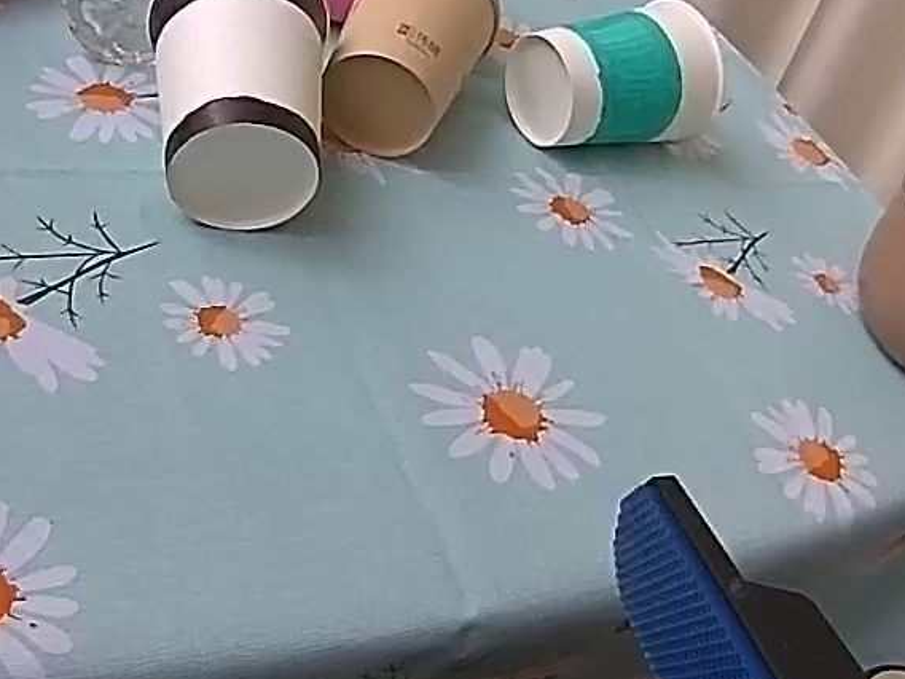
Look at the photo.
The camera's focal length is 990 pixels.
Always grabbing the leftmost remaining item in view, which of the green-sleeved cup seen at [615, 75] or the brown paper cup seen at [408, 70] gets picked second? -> The green-sleeved cup
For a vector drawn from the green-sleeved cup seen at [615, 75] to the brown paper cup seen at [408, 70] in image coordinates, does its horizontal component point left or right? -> Left
